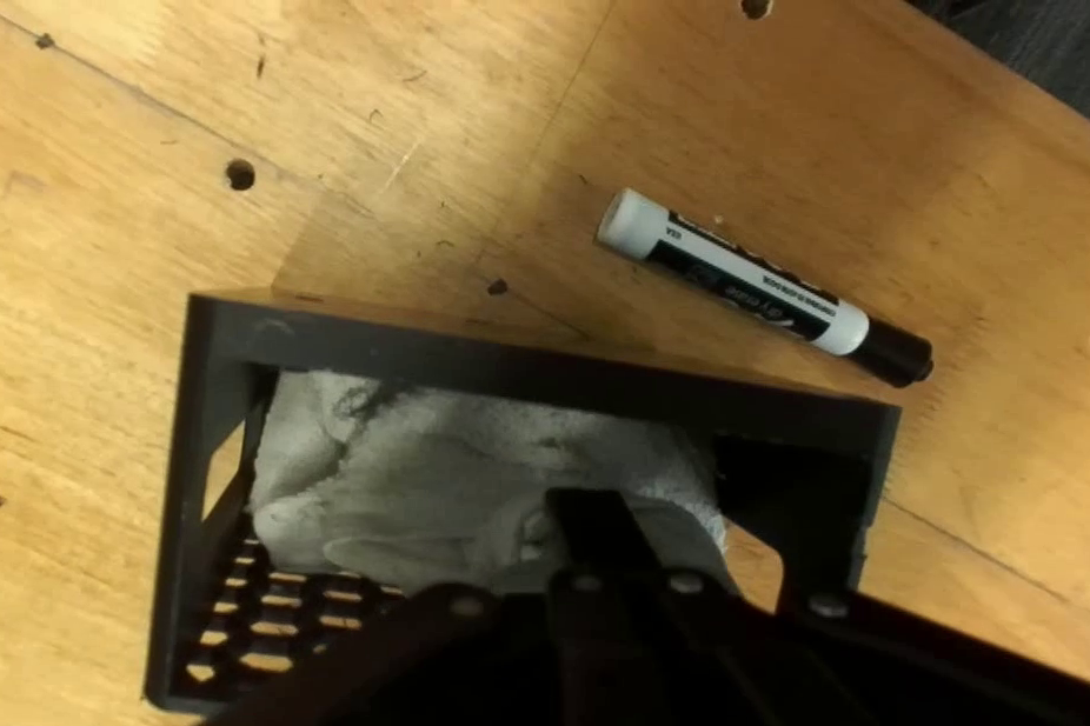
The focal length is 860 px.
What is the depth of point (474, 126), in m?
0.28
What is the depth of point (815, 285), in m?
0.29
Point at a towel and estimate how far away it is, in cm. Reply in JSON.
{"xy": [407, 472], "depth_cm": 20.3}
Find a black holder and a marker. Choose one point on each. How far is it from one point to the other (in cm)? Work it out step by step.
Black holder: pixel (769, 427), depth: about 15.6 cm
Marker: pixel (647, 233), depth: about 26.9 cm
Gap across the image: about 6.1 cm
Depth gap = 26.9 - 15.6 = 11.3 cm
Distance = sqrt(gap across the image^2 + depth gap^2) = sqrt(6.1^2 + 11.3^2) = 12.8 cm
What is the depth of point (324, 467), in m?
0.22
